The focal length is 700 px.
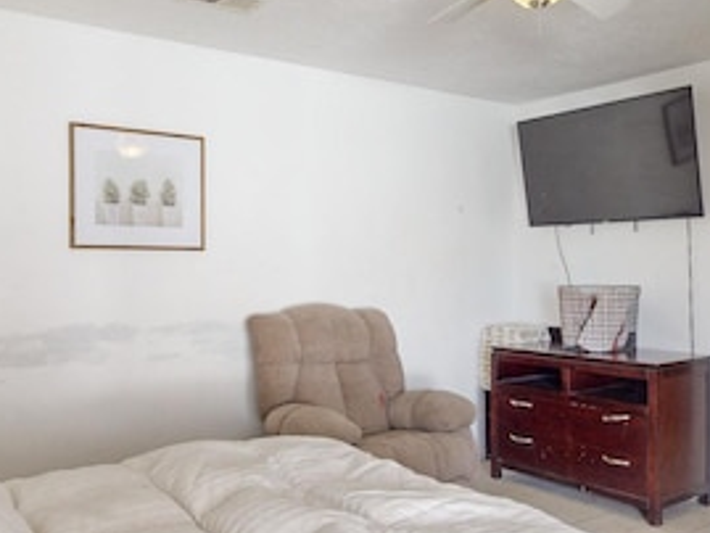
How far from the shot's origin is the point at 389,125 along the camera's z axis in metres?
4.26

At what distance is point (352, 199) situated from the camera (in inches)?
161

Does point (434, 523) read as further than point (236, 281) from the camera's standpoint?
No

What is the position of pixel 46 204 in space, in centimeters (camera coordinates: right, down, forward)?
(-136, -27, 307)

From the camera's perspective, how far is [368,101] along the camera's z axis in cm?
416

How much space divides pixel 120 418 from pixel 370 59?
2225 millimetres

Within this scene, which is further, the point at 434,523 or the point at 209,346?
the point at 209,346

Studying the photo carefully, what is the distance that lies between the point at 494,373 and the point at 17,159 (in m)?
2.92

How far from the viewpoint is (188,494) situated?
1.65 metres

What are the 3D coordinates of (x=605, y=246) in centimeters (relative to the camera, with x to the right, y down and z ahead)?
(157, -12, 441)

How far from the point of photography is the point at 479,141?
185 inches

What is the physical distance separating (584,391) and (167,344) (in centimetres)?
229

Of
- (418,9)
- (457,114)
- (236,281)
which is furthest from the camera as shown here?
(457,114)

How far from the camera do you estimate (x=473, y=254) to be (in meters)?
4.68

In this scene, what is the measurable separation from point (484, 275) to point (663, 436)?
1584mm

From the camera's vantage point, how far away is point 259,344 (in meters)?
3.53

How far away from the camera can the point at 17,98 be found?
3.00 m

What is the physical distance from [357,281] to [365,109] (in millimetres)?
1014

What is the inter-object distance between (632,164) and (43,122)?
309cm

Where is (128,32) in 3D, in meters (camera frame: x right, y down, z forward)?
(-1.06, -1.09, 3.27)

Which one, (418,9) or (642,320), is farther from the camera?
(642,320)

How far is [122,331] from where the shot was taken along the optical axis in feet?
10.7

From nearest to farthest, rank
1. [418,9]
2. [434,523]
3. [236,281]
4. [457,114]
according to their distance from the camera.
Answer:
[434,523], [418,9], [236,281], [457,114]
